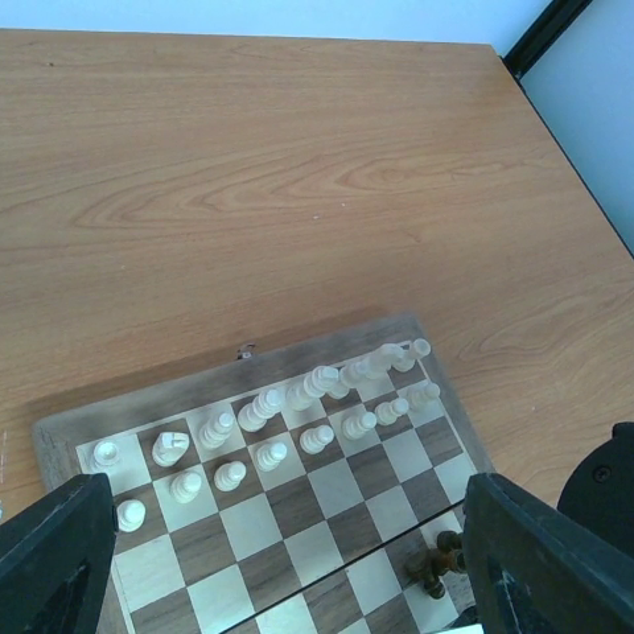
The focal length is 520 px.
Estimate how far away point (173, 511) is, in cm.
29.2
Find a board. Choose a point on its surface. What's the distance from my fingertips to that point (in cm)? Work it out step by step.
Where the fingertips would meet: pixel (289, 505), depth ≈ 9.5 cm
Board: pixel (215, 560), depth ≈ 28.9 cm
Forward = object depth - fingertip depth = 28.9 - 9.5 = 19.4 cm
Right of the fingertips ≈ -4.0 cm
Down from the fingertips ≈ 10.1 cm
Total distance = √(forward² + right² + down²) = √(19.4² + (-4.0)² + 10.1²) = 22.2 cm
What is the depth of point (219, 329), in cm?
37.9
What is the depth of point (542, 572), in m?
0.07
